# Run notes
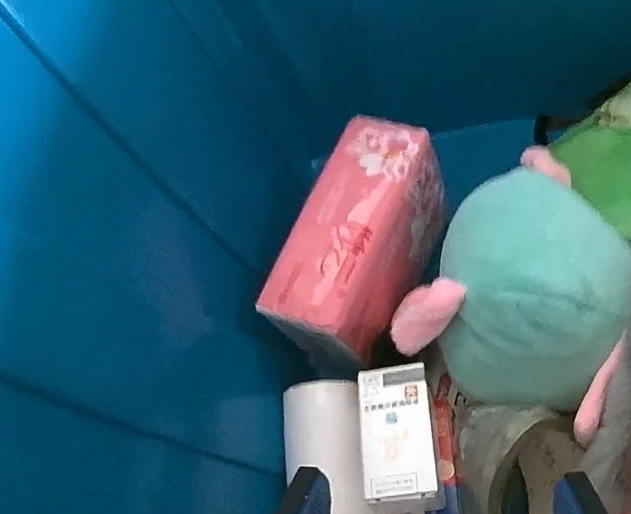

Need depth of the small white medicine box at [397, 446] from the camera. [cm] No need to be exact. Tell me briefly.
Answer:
Estimated at 19 cm.
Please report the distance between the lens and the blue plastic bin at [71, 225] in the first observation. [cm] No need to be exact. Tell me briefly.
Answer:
Depth: 15 cm.
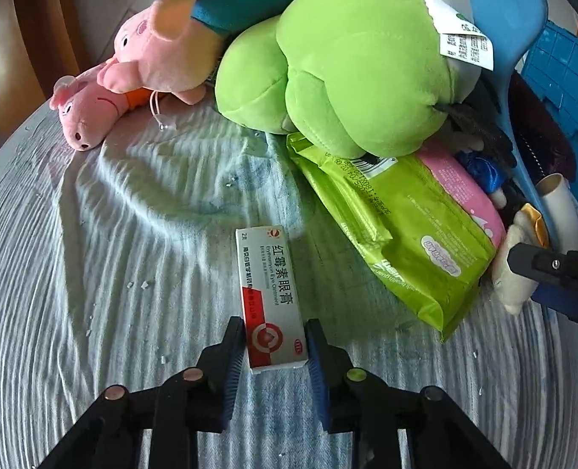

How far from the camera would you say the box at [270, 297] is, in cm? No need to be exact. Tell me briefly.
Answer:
Approximately 11 cm.
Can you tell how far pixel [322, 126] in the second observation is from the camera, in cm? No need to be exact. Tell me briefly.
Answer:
About 13 cm from the camera.
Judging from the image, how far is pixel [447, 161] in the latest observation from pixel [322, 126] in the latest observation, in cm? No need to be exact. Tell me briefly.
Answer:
approx 9 cm
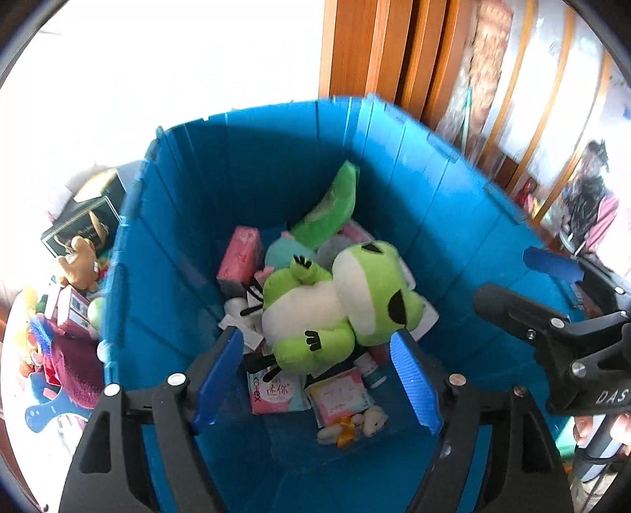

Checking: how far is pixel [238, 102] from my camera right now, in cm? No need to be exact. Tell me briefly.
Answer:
Close to 48 cm.
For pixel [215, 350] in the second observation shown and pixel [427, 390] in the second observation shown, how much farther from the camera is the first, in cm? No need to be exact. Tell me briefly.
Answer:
Something like 2 cm.
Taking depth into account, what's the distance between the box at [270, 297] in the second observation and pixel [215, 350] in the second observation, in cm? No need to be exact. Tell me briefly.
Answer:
About 3 cm, straight-line.
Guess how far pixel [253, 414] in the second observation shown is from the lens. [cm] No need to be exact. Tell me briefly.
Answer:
10 cm or so.
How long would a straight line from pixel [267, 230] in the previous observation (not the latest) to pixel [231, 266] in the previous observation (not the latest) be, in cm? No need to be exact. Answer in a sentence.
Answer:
It's about 3 cm.
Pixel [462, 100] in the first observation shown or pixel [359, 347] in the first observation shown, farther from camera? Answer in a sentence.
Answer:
That's pixel [462, 100] in the first observation shown.
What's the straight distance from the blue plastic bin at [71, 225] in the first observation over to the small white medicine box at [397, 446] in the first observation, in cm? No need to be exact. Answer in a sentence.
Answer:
They're about 15 cm apart.
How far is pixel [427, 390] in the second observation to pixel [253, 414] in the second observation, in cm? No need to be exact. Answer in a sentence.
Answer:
My estimate is 8 cm.
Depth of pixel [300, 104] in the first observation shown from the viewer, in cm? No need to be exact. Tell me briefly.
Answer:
32 cm or so.
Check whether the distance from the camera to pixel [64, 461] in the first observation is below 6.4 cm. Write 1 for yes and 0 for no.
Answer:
0
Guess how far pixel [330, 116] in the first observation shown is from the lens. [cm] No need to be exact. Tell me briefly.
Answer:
Somewhere near 33 cm.
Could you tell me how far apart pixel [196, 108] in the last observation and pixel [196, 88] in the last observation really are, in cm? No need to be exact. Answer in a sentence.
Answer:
That's roughly 5 cm.
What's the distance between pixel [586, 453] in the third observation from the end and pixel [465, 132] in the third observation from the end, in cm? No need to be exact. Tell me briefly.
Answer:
Approximately 23 cm.
